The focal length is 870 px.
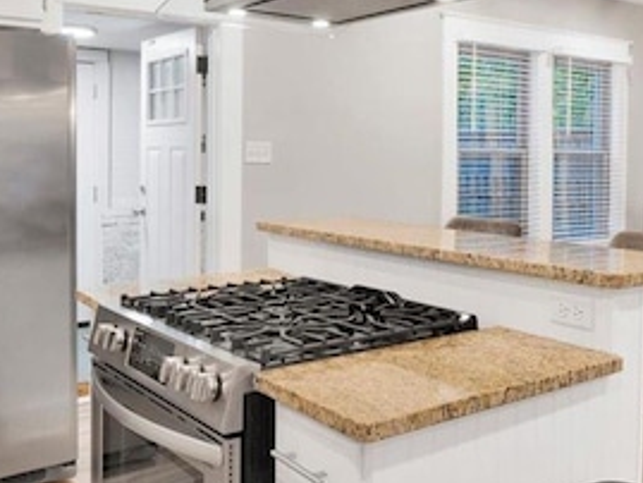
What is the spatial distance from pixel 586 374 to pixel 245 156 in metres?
3.47

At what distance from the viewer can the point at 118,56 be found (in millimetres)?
7435

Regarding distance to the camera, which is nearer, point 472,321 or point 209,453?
point 209,453

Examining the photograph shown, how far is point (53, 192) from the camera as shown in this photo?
3576 millimetres

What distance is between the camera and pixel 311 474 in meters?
1.55

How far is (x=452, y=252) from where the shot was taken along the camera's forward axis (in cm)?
219

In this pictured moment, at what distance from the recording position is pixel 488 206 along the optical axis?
252 inches

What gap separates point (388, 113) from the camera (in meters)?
5.64

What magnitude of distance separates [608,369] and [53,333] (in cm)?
251

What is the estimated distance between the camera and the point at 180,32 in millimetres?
5175

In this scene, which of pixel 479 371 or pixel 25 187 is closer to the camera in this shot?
pixel 479 371

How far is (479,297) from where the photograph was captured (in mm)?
2142

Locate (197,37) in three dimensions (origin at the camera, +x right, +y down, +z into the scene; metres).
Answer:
(-0.66, -1.10, 4.95)

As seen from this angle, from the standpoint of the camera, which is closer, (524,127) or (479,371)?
(479,371)

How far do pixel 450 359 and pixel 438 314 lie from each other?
393 mm

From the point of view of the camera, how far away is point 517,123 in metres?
6.54

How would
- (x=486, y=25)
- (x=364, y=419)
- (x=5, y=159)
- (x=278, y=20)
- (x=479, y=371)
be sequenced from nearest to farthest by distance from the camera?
(x=364, y=419) → (x=479, y=371) → (x=278, y=20) → (x=5, y=159) → (x=486, y=25)

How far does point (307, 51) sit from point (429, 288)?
3156 millimetres

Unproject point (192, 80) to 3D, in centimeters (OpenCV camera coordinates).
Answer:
(-69, -87, 497)

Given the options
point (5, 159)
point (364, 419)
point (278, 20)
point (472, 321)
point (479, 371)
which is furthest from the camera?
point (5, 159)

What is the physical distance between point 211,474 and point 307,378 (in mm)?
287

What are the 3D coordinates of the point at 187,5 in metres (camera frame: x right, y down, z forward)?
(-0.53, -0.95, 3.73)

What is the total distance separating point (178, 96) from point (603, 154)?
3688 mm
